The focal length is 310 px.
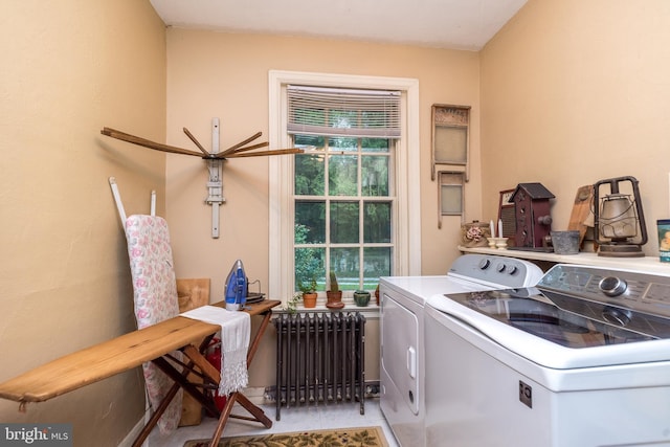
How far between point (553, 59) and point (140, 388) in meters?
3.31

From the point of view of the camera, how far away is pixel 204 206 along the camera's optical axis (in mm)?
2342

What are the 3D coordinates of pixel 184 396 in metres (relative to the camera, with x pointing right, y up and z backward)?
(-1.03, -1.19, -2.12)

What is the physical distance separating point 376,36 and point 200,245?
2.13 metres

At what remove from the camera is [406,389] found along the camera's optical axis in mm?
1699

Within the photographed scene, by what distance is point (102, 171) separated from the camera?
5.32 feet

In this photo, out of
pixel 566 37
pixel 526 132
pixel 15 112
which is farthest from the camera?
pixel 526 132

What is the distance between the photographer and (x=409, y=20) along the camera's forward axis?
226 centimetres

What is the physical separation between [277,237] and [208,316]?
0.86 meters

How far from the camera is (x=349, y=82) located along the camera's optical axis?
97.3 inches

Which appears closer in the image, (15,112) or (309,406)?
(15,112)

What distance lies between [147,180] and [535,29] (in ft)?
9.02

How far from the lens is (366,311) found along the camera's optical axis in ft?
7.98

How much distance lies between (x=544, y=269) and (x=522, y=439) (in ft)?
4.47

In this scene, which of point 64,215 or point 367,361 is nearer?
point 64,215

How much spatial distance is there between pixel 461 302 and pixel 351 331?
1.15 m

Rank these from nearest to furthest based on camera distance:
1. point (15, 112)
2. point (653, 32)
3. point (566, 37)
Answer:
point (15, 112) < point (653, 32) < point (566, 37)

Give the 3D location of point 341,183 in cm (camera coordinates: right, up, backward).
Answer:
(6, 34, -261)

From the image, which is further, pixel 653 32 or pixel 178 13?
pixel 178 13

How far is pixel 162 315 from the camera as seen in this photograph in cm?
181

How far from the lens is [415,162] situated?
253 centimetres

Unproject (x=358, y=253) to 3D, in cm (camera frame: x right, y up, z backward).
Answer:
(20, -26, -261)

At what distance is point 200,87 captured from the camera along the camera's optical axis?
236 centimetres
